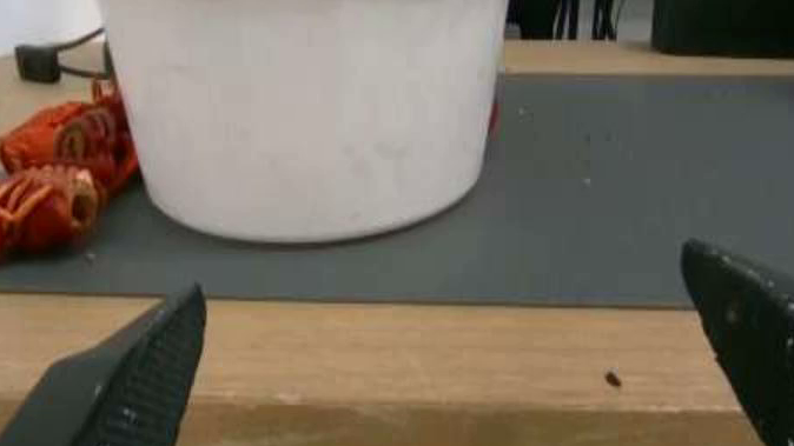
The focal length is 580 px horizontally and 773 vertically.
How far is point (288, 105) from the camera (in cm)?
22.0
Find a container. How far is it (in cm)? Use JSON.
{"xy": [308, 88], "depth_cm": 21.8}
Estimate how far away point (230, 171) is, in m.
0.24
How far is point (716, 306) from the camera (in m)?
0.11
